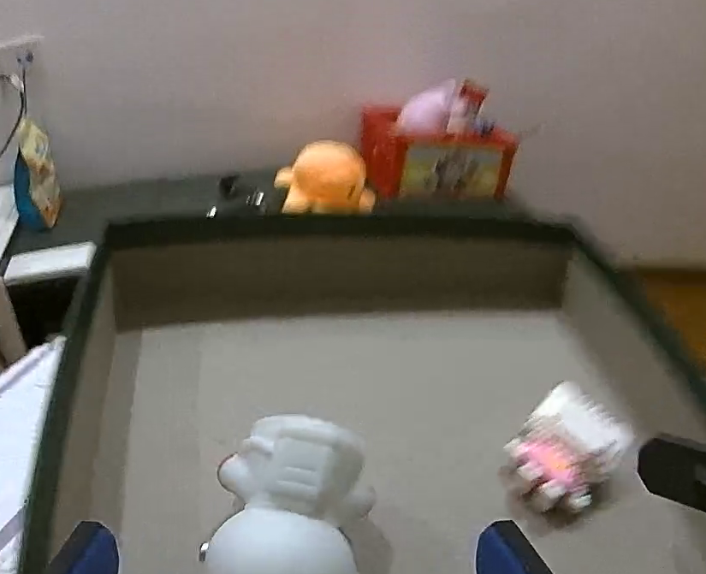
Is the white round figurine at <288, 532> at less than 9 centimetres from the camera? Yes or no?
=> No.
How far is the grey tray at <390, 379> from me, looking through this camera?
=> 26.1 centimetres.
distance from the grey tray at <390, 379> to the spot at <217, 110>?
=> 106.7 centimetres.
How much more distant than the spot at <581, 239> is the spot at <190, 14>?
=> 70.5 centimetres.
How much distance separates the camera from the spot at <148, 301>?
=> 27.1 centimetres.
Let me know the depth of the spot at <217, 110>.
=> 116.4 centimetres.
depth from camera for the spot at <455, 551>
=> 18.4 centimetres.
